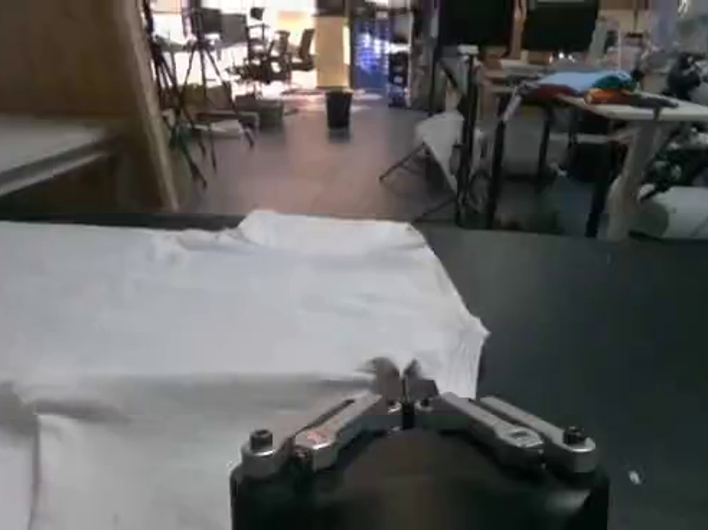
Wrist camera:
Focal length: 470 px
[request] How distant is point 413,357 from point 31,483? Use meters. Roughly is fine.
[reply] 0.23m
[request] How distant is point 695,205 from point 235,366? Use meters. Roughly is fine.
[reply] 2.93m
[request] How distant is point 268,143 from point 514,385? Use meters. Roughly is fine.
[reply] 4.77m
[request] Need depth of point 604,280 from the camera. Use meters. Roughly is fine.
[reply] 0.43m
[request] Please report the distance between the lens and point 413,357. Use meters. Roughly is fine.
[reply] 0.32m
